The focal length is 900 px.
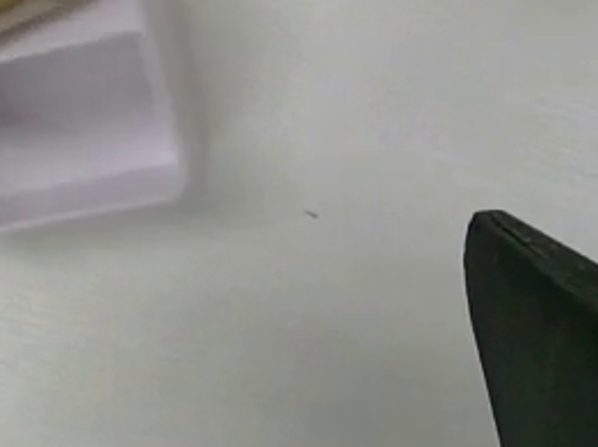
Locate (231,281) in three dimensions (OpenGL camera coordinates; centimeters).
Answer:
(-2.5, -2.0, -32.5)

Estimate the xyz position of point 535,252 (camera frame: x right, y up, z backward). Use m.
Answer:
(0.031, -0.003, -0.123)

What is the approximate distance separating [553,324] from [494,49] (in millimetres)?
210

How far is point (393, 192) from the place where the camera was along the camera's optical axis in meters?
0.319

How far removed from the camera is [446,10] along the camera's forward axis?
30.6 cm

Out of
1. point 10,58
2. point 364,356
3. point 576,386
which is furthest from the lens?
point 364,356

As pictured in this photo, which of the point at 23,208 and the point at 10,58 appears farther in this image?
the point at 23,208

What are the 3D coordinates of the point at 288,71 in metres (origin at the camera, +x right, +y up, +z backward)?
(-0.004, 0.053, -0.310)

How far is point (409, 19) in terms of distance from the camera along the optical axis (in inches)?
12.05

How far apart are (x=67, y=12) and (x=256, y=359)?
0.141 m

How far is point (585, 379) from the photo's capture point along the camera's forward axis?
0.345ft

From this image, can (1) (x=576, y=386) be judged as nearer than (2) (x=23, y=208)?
Yes

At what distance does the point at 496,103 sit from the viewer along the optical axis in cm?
31.3

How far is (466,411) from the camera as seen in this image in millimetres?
335

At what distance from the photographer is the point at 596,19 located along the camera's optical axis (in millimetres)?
307

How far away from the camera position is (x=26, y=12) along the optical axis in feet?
0.951

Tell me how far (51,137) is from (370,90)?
4.49 inches

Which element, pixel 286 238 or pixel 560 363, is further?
pixel 286 238

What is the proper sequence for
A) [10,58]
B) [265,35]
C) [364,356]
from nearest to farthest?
[10,58] → [265,35] → [364,356]

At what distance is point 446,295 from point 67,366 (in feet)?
0.460

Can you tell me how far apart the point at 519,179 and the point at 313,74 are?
80 millimetres

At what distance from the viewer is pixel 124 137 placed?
0.312m

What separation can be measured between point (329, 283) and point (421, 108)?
70 millimetres
